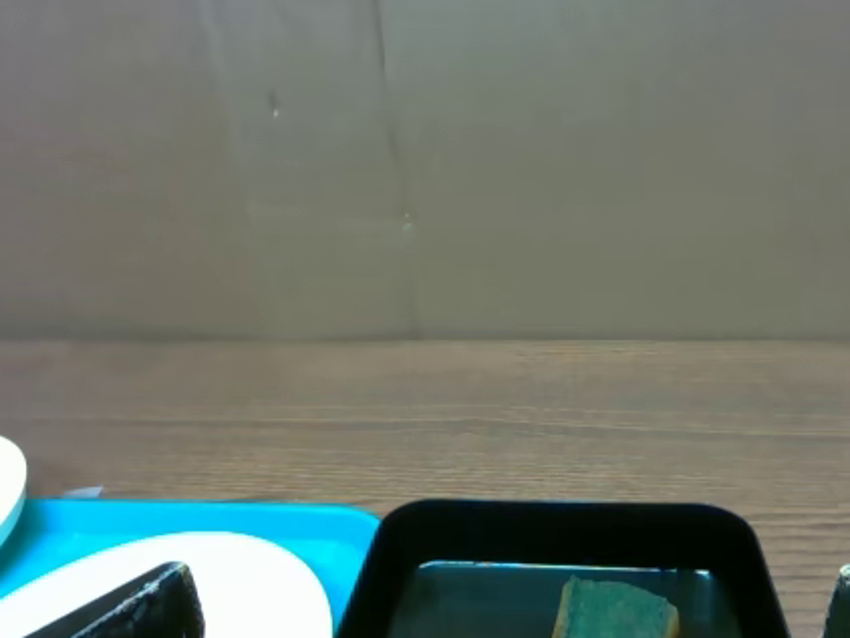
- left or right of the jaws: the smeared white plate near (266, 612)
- Left
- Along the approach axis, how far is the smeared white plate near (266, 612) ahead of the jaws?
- 16.6 centimeters
